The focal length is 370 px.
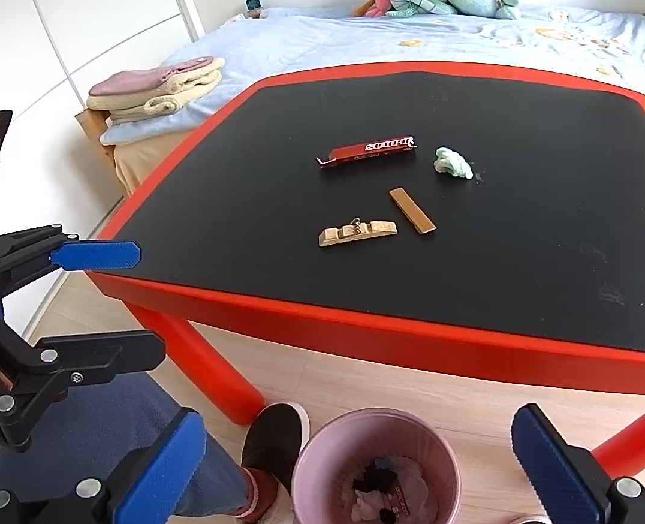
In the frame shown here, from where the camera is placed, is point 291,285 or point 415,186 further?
point 415,186

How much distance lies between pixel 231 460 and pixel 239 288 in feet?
0.93

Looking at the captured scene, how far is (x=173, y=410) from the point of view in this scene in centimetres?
31.1

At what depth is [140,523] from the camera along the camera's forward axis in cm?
6.1

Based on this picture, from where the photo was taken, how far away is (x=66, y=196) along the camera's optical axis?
127.8cm

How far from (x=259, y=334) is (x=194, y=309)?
0.06m

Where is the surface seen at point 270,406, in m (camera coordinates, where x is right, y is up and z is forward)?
(-0.105, -0.276, 0.673)

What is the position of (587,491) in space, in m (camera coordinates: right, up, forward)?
(0.058, -0.050, 0.054)

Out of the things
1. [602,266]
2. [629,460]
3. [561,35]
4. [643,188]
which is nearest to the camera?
[602,266]

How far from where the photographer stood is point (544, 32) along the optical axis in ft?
2.87

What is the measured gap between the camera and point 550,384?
193 mm

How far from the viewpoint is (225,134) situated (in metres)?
0.50

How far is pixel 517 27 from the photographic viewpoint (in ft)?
3.00

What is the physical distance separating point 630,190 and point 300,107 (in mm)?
427

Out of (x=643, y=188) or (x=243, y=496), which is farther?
(x=243, y=496)

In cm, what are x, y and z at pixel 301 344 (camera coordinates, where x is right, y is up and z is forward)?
(-1.6, -6.1, 26.9)

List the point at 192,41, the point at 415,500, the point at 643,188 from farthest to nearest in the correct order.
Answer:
the point at 192,41
the point at 415,500
the point at 643,188

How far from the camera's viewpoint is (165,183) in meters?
0.45

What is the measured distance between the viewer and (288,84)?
59.7 centimetres

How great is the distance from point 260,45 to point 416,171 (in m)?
1.01

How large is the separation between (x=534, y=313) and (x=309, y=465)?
14.36 inches

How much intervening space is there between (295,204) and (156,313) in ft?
0.90

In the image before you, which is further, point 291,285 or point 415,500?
point 415,500
